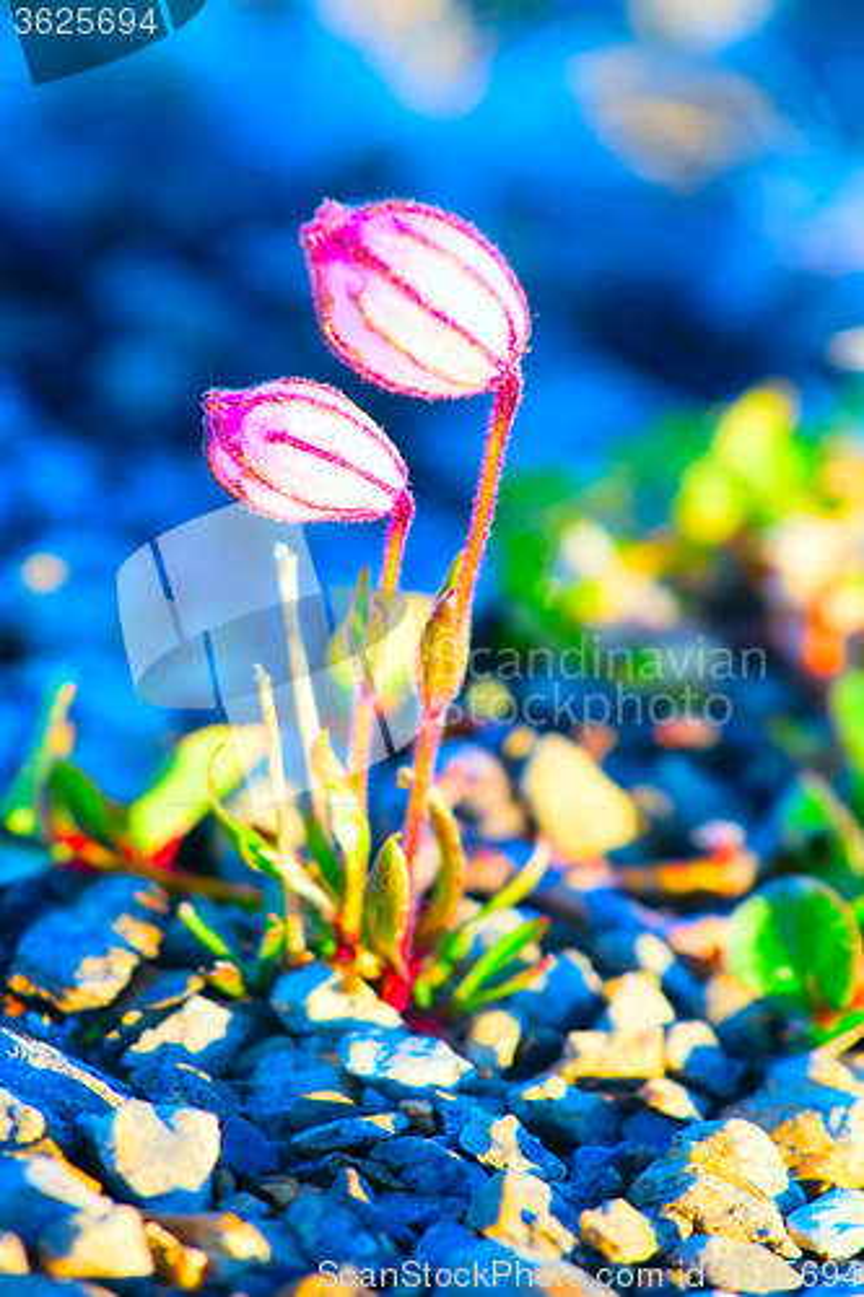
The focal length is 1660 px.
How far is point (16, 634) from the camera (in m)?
0.193
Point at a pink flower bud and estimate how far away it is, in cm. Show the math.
Location: (416, 297)
Edges: (304, 226), (515, 364)
Span in the image = √((515 - 304)² + (364 - 226)²) = 252 px
True span ≈ 1.7 cm
Distance from the camera = focal length · true span / span in the image = 1660 · 1.7 / 252 = 11.2 cm
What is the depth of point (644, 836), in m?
0.174
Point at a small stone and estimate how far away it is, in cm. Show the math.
Location: (722, 1181)
Edges: (644, 1171), (797, 1197)
Span in the image = √((797 - 644)² + (1197 - 1171)²) = 155 px
True span ≈ 1.1 cm
Distance from the camera = focal length · true span / span in the image = 1660 · 1.1 / 155 = 11.8 cm
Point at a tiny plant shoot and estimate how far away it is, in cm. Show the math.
Location: (354, 475)
Edges: (385, 203), (385, 997)
Span in the image = 997 - 203 = 794 px
True span ≈ 5.7 cm
Distance from the camera = focal length · true span / span in the image = 1660 · 5.7 / 794 = 11.9 cm
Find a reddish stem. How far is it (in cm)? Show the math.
Location: (465, 610)
Edges: (403, 953), (517, 367)
Span in the image = √((517 - 403)² + (953 - 367)²) = 597 px
True span ≈ 4.3 cm
Distance from the camera = focal length · true span / span in the image = 1660 · 4.3 / 597 = 12.0 cm
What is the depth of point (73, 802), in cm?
15.0
